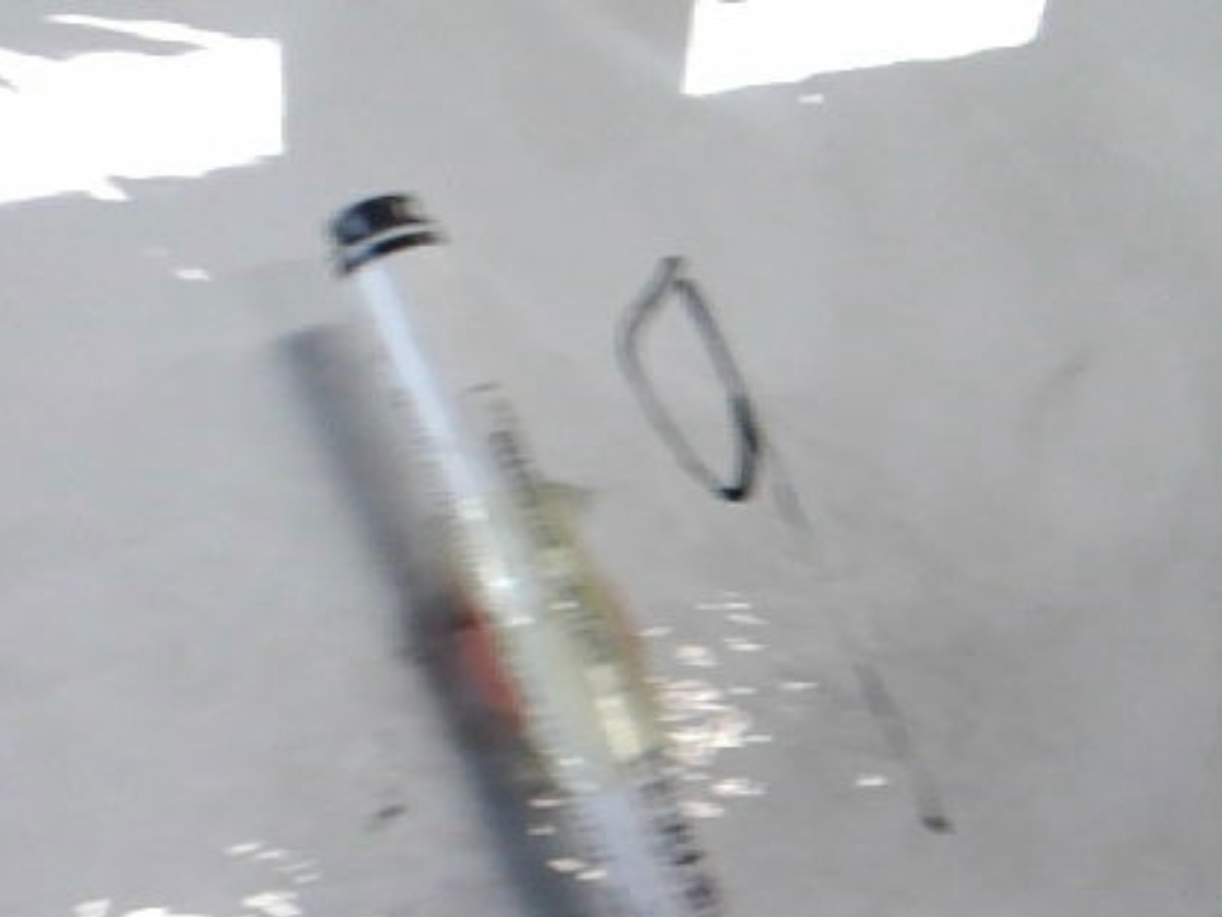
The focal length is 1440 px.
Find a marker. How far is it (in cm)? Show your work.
Position in the image: (543, 602)
Endpoints: (518, 703), (634, 655)
Span in pixels = √((634 − 518)² + (703 − 655)²) = 126 px
True span ≈ 1.7 cm
Distance = focal length × true span / span in pixels = 1440 × 1.7 / 126 = 19.4 cm
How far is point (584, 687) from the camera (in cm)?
19.0
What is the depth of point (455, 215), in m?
0.229
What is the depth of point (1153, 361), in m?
0.325
